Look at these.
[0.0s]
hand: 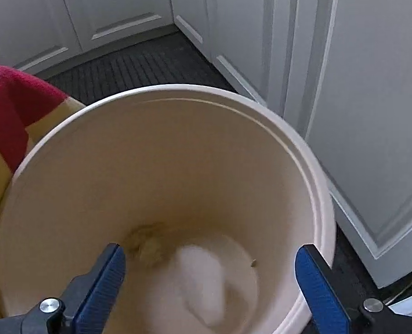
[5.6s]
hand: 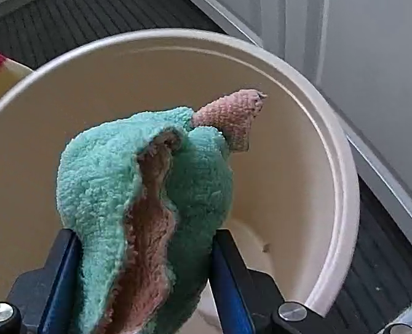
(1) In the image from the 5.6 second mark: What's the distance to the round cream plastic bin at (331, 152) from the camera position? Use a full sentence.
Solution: The z-distance from the camera to the round cream plastic bin at (331, 152) is 0.212 meters.
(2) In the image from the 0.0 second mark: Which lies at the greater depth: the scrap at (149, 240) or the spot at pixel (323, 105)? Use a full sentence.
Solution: Checking the scrap at (149, 240) against the spot at pixel (323, 105), the farther from the camera turns out to be the spot at pixel (323, 105).
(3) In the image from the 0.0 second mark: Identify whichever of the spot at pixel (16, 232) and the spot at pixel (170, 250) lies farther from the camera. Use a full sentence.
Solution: Seen from the camera, of the spot at pixel (16, 232) and the spot at pixel (170, 250) the further one is the spot at pixel (170, 250).
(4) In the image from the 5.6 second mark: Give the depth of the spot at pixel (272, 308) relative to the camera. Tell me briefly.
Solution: The spot at pixel (272, 308) sits 0.083 meters from the camera.
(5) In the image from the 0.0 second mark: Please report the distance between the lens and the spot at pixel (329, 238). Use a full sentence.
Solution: The distance between the lens and the spot at pixel (329, 238) is 0.158 meters.
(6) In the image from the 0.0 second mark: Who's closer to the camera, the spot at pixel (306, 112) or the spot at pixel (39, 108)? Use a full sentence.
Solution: Measured from the camera, the closer of the spot at pixel (306, 112) and the spot at pixel (39, 108) is the spot at pixel (39, 108).
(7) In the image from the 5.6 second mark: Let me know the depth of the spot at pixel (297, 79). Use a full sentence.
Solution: From where the picture was taken, the spot at pixel (297, 79) is about 0.236 meters away.
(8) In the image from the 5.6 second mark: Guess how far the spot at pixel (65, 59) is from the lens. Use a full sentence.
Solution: Seen from the camera, the spot at pixel (65, 59) lies at a depth of 0.272 meters.
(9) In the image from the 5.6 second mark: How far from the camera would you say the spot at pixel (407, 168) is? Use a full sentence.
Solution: The camera is separated from the spot at pixel (407, 168) by 0.493 meters.
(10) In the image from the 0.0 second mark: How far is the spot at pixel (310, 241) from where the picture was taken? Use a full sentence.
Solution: The spot at pixel (310, 241) appears at a camera distance of 0.175 meters.
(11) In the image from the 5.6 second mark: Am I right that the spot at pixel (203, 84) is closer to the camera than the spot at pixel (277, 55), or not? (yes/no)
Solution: Yes.
